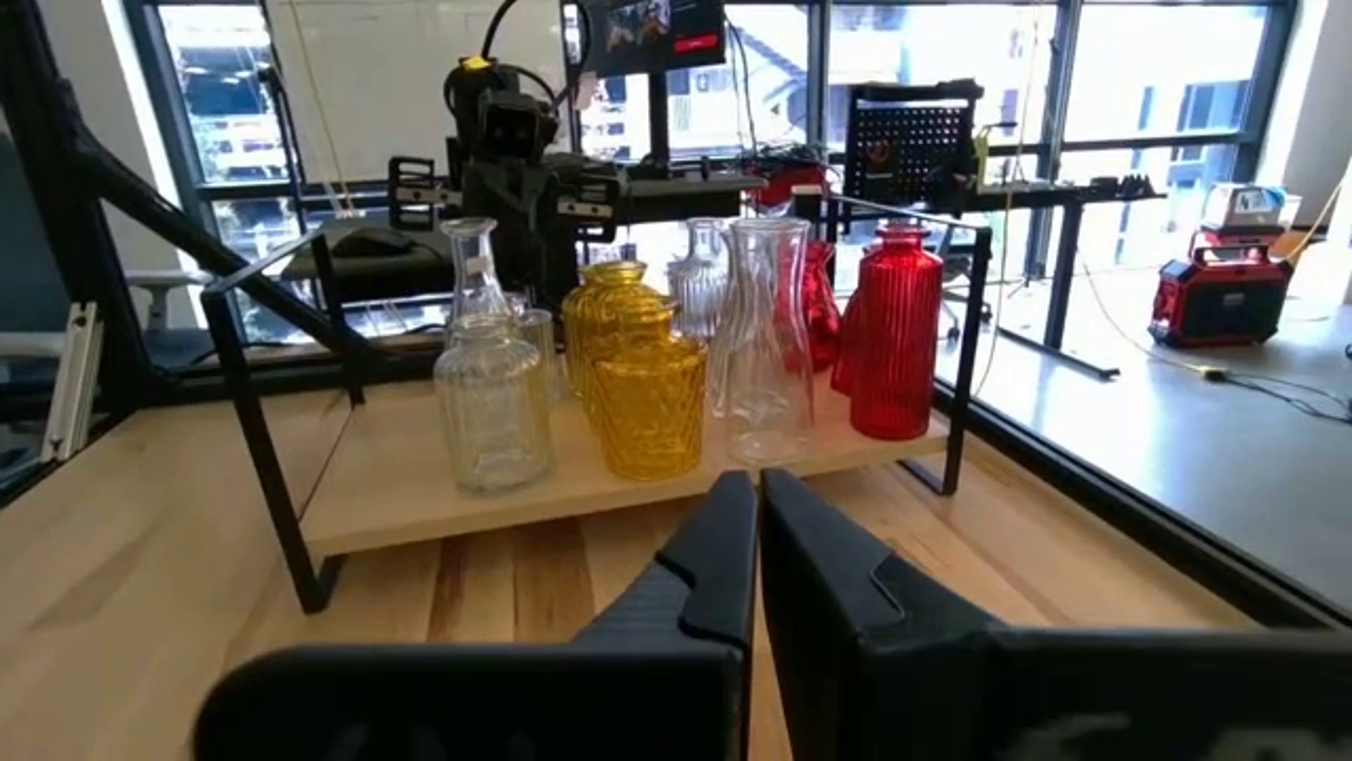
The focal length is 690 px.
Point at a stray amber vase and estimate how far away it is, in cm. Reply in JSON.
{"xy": [649, 379], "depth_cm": 39.3}
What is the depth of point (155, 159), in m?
2.664
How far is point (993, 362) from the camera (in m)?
3.371
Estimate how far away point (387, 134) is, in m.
2.643
